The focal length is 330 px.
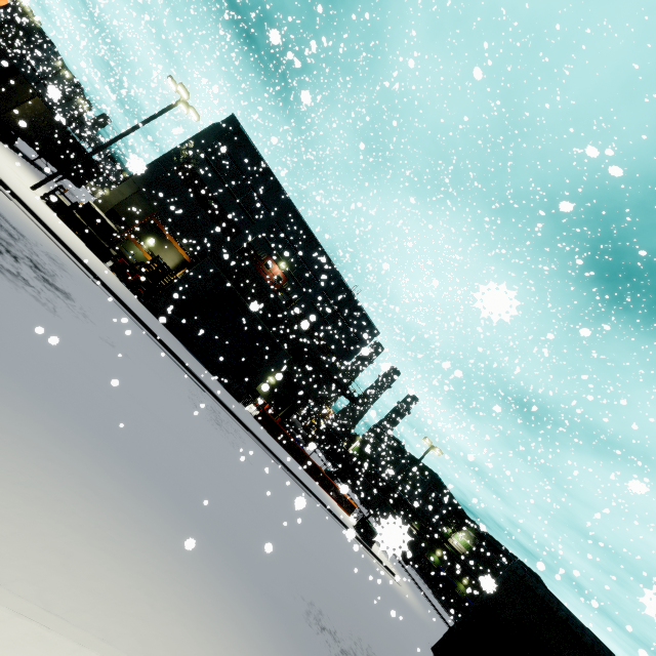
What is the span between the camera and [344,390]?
34.6m

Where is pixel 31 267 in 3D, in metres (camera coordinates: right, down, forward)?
(-8.86, -1.82, 9.80)

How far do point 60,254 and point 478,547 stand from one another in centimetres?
8349

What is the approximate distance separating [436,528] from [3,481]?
8172cm

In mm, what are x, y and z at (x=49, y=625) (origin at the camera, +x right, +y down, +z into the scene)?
(-2595, 2777, 3059)

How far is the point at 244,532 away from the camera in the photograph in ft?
27.9

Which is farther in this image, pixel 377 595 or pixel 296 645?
pixel 377 595

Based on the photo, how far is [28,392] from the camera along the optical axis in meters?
5.43

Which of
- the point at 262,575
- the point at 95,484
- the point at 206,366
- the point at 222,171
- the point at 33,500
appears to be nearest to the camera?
the point at 33,500

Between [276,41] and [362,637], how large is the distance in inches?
556

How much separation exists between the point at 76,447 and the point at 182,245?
25480mm

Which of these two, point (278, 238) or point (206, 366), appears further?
point (278, 238)

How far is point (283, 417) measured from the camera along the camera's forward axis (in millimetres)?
33406

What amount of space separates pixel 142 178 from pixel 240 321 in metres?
14.4

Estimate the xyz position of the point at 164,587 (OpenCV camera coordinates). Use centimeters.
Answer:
(-236, 375, 474)

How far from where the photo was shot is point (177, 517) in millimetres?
6418

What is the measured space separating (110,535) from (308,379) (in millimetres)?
28109

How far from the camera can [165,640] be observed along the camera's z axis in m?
4.10

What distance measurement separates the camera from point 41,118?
858 inches

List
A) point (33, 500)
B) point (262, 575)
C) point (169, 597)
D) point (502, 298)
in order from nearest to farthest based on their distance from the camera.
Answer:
point (502, 298)
point (33, 500)
point (169, 597)
point (262, 575)

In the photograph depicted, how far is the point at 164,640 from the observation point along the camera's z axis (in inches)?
161

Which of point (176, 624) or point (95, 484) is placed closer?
point (176, 624)

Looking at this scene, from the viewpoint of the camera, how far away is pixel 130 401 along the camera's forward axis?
8617mm
